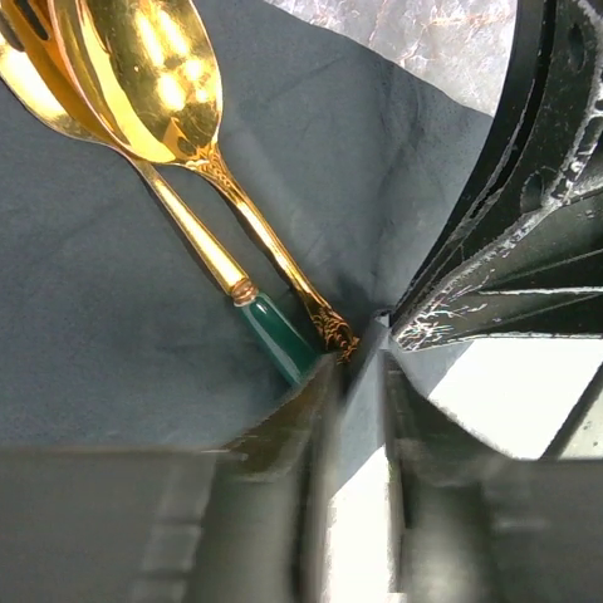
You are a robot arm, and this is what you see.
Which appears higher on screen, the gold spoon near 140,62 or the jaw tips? The gold spoon near 140,62.
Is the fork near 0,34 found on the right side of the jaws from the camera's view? No.
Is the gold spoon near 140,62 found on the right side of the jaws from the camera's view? No.
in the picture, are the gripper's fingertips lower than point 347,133 Yes.
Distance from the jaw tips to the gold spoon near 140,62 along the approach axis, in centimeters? 3.1
